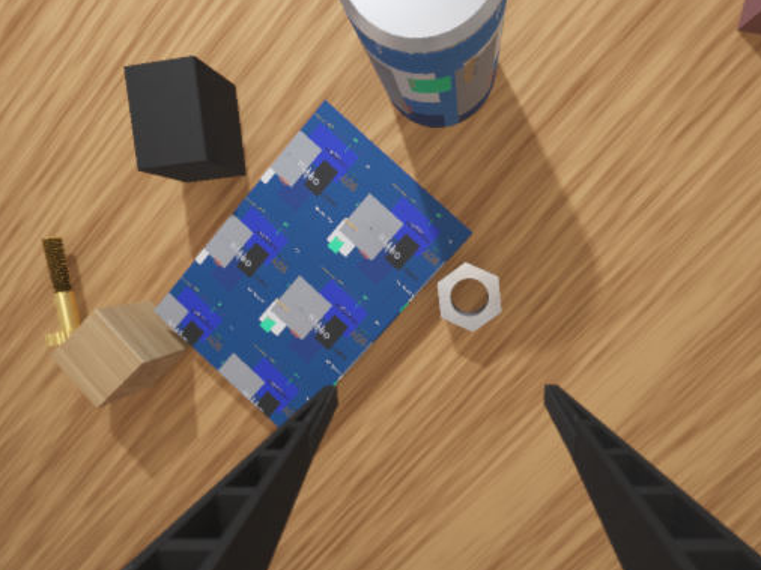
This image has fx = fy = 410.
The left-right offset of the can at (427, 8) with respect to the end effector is 0.5cm left.
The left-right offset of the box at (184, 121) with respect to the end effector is 15.1cm left.
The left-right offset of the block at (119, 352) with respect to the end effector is 20.0cm left.
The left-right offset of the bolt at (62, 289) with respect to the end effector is 26.4cm left.
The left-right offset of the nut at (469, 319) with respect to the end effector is 2.0cm right.
